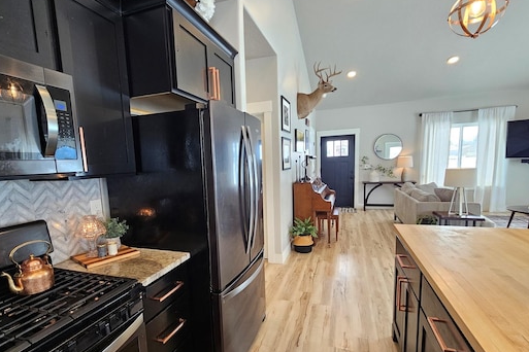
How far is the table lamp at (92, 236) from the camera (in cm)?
149.6
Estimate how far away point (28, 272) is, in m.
1.070
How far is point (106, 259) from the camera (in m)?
1.475
